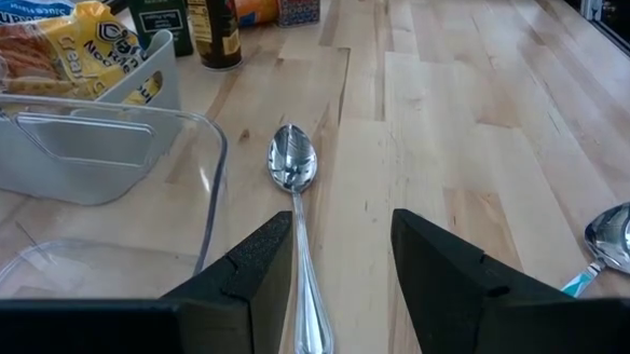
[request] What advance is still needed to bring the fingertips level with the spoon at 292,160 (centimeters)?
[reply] 15.9 cm
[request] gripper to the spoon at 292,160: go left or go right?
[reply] left
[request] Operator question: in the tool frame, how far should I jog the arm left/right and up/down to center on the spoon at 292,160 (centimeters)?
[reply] left by 2.5 cm, down by 3.5 cm
